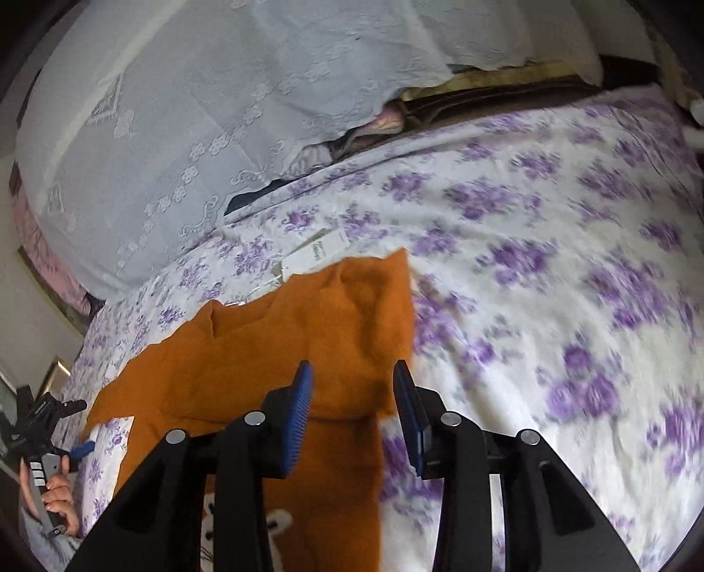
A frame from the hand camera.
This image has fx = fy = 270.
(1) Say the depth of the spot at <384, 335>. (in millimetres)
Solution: ~158 millimetres
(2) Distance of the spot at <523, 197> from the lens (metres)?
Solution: ~0.203 metres
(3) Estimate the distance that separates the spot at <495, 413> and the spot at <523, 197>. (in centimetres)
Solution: ~19.8 centimetres
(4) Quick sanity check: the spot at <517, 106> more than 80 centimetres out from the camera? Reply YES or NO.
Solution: NO
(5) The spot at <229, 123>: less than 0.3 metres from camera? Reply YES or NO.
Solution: NO
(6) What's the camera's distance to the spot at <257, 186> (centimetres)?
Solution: ~56.2 centimetres
